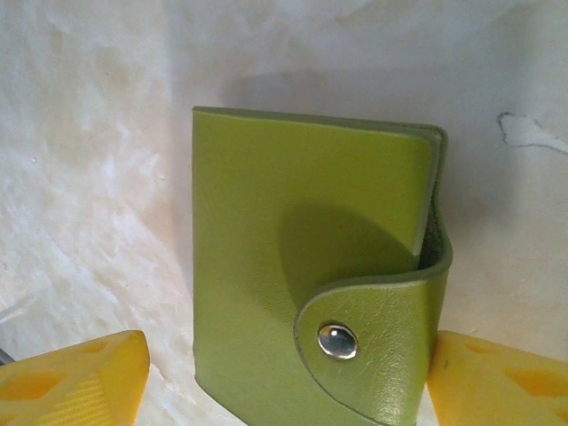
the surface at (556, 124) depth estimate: 3.0 inches
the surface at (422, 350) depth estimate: 3.1 inches
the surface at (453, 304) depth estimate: 3.8 inches
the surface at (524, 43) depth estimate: 3.0 inches
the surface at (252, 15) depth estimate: 4.2 inches
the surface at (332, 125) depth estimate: 3.2 inches
